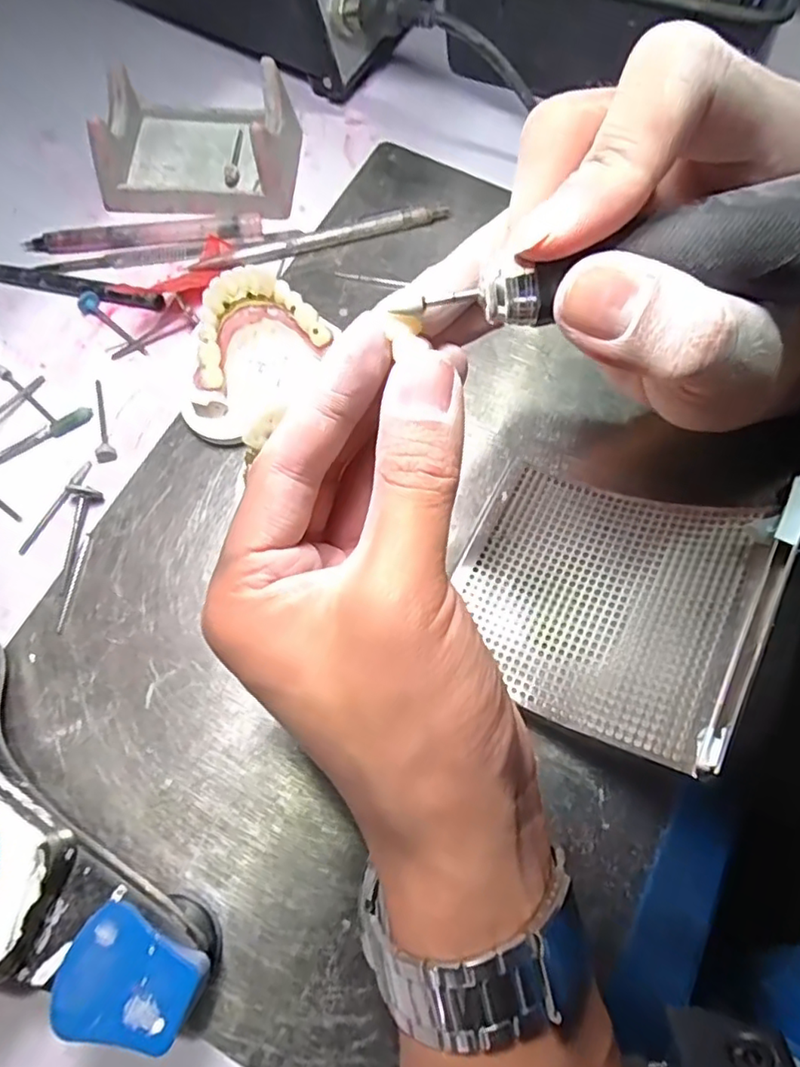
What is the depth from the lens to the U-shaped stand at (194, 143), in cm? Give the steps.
Edges: (88, 138), (301, 138)
Physical span across the view ≈ 11.1 cm
Apparent span = 301 - 88 = 213 px
Focal length ≈ 600 px
Distance = focal length * physical span / apparent span = 600 * 11.1 / 213 = 31.3 cm
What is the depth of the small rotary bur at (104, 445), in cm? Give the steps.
Edges: (95, 380), (113, 461)
Physical span across the view ≈ 3.9 cm
Apparent span = sqrt((113 - 95)^2 + (461 - 380)^2) = 83 px
Distance = focal length * physical span / apparent span = 600 * 3.9 / 83 = 28.2 cm
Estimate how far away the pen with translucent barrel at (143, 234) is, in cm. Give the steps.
Edges: (24, 245), (261, 225)
Physical span across the view ≈ 12.4 cm
Apparent span = sqrt((261 - 24)^2 + (245 - 225)^2) = 238 px
Distance = focal length * physical span / apparent span = 600 * 12.4 / 238 = 31.3 cm
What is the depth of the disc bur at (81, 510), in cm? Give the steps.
Edges: (102, 494), (63, 588)
Physical span across the view ≈ 4.4 cm
Apparent span = sqrt((102 - 63)^2 + (588 - 494)^2) = 102 px
Distance = focal length * physical span / apparent span = 600 * 4.4 / 102 = 25.9 cm
